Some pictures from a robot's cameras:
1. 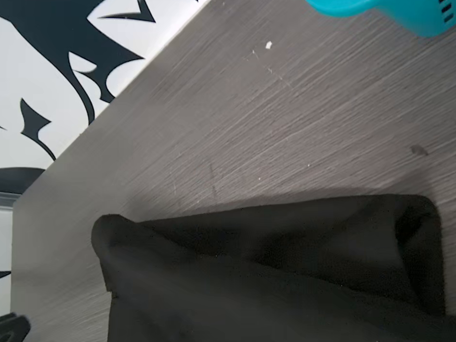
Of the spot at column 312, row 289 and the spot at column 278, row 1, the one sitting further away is the spot at column 278, row 1.
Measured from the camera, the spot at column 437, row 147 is 19 centimetres away.
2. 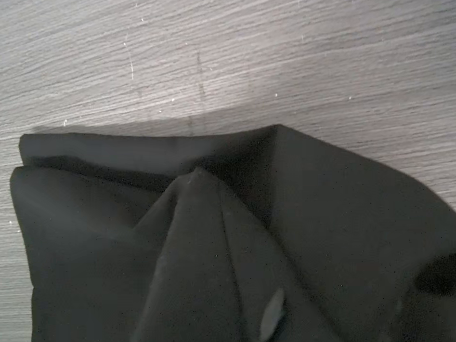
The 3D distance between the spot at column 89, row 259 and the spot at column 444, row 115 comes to 28 centimetres.
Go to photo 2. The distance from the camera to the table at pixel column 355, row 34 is 21 centimetres.
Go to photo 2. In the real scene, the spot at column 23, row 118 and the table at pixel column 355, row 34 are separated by 31 centimetres, point to point.
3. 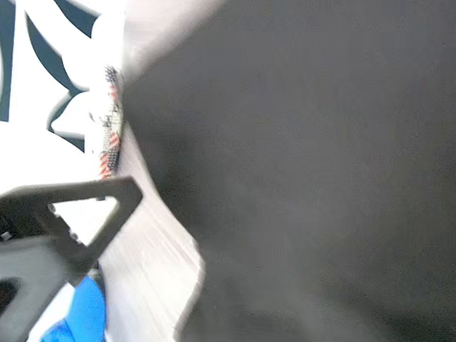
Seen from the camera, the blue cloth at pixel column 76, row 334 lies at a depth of 57 centimetres.
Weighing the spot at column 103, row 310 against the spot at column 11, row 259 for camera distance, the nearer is the spot at column 11, row 259.
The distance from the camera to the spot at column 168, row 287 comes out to 34 centimetres.
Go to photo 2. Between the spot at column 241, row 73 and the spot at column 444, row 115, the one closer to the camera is the spot at column 444, row 115.
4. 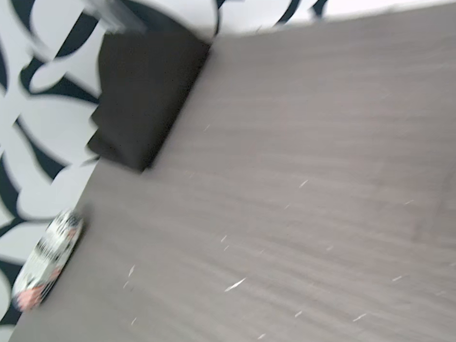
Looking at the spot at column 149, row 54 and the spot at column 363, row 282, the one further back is the spot at column 149, row 54.
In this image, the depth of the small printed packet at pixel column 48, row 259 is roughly 57 centimetres.
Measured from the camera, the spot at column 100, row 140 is 65 centimetres away.
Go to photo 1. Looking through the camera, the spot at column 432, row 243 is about 18 centimetres away.
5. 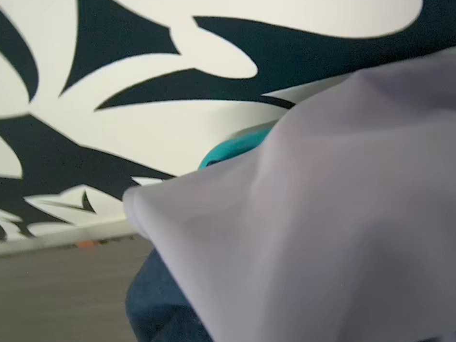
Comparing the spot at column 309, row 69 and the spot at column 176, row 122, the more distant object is the spot at column 176, row 122.
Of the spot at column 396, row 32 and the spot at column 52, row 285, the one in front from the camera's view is the spot at column 396, row 32.
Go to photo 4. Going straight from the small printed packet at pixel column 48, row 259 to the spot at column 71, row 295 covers 7 centimetres.
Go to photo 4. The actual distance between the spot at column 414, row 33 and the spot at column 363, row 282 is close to 25 centimetres.
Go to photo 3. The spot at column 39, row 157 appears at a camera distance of 62 centimetres.
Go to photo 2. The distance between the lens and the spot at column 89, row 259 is 28 centimetres.
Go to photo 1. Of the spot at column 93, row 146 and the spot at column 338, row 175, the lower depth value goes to the spot at column 338, row 175.
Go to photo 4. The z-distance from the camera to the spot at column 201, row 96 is 55 centimetres.
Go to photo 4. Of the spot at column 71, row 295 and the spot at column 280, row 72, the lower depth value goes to the spot at column 280, row 72.
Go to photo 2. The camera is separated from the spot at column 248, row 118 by 25 centimetres.
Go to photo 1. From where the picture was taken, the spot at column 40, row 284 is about 64 centimetres away.
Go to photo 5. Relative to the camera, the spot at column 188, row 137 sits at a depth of 32 centimetres.
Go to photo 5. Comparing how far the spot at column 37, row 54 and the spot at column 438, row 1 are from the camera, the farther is the spot at column 37, row 54.
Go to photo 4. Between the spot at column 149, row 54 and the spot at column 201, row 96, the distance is 11 centimetres.
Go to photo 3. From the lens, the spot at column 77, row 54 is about 61 centimetres away.
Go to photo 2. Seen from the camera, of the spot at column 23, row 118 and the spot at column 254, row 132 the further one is the spot at column 23, row 118.
